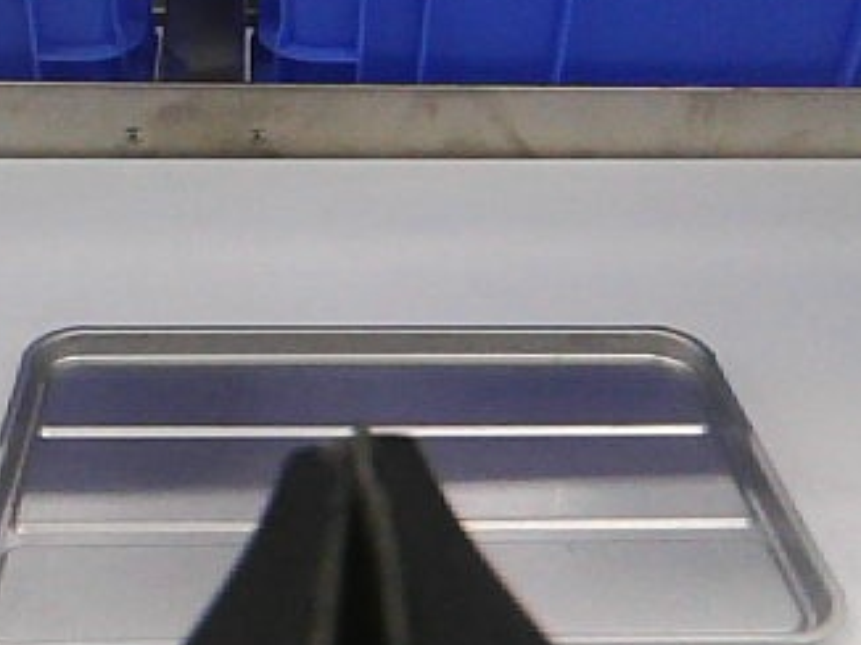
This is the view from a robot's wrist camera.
**Operator question: how far should I jog the arm left/right and up/down to center on the tray at (x=392, y=493) (inches)?**
0.1in right, then 0.5in up

